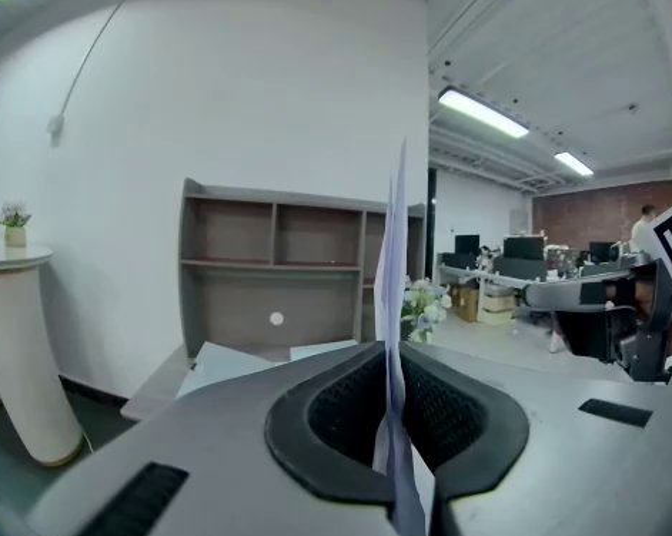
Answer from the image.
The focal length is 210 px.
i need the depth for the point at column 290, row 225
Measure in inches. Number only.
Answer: 33.0
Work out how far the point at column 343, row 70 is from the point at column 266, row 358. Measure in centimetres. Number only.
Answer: 126.2
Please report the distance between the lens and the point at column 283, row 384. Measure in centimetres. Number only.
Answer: 7.9
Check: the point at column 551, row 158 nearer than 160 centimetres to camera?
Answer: No
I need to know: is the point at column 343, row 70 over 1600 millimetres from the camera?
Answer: No
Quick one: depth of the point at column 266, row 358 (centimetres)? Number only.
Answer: 78.1
